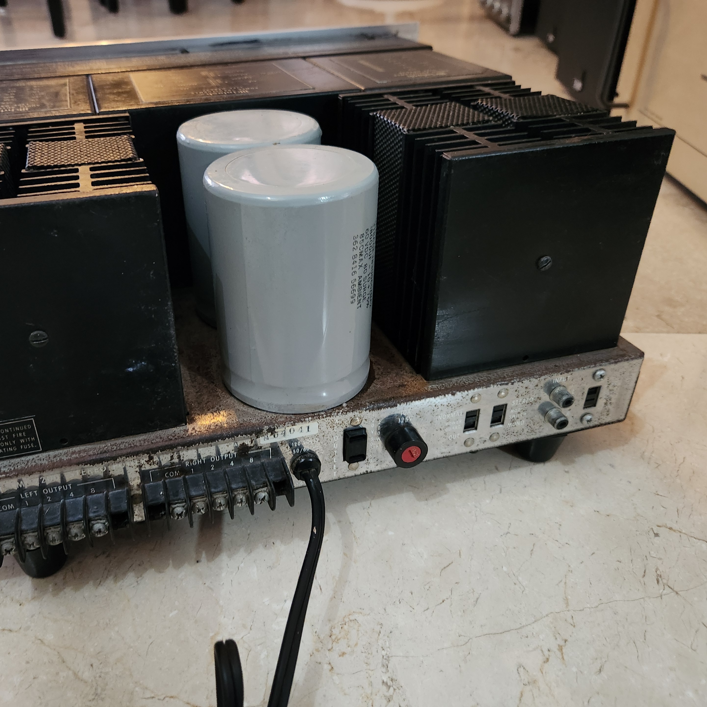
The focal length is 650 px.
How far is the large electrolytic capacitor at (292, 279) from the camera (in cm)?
31.6
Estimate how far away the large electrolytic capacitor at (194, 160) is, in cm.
38.2
